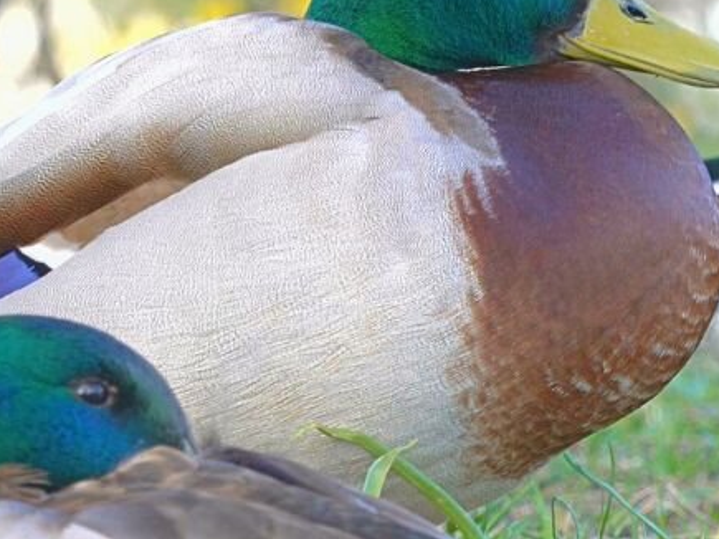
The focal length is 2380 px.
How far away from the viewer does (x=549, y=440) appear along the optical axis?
284 cm

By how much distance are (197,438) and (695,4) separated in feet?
58.9

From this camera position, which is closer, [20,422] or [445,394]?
[20,422]

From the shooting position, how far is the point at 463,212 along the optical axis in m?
2.75

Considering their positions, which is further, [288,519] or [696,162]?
[696,162]

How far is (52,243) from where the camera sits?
2.87 metres

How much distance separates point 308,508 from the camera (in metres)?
2.13

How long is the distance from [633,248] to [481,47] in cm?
40

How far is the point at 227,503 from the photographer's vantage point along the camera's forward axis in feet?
6.80

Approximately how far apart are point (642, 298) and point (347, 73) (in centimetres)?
45

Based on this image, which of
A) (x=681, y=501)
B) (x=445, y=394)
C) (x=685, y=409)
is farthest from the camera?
(x=685, y=409)

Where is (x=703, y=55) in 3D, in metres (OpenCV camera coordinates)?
(0.44, -0.28, 3.07)

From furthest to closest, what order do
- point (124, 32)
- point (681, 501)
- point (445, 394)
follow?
point (124, 32), point (681, 501), point (445, 394)

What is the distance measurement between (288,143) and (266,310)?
0.69ft

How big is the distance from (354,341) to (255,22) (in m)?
0.50

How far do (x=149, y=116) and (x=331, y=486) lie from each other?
2.42 ft

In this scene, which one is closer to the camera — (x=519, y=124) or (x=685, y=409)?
(x=519, y=124)

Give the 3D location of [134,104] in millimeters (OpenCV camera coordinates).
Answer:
(-265, -194, 2886)

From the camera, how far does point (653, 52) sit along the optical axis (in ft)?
10.0

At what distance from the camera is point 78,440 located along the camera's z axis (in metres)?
2.24

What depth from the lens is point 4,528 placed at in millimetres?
2040

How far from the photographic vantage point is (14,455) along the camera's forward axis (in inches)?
88.1

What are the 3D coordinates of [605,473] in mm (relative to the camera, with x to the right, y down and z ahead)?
(448, 372, 4319)
